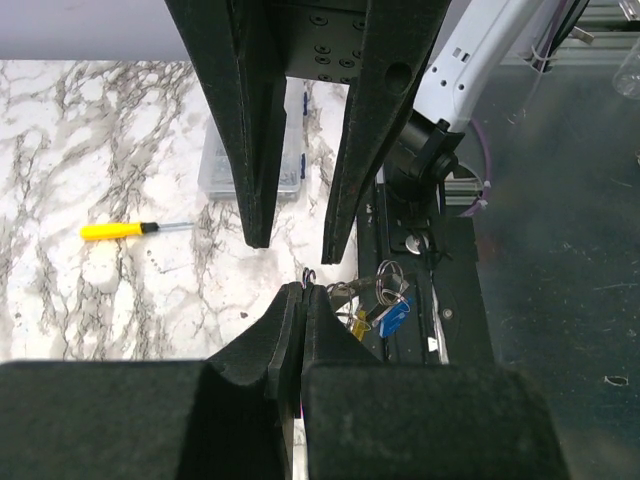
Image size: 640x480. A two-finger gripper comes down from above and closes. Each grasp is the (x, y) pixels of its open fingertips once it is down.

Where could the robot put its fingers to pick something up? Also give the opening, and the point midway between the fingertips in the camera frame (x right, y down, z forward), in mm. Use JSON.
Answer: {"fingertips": [[120, 245], [124, 221]], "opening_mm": 36, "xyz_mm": [-268, -15, 518]}

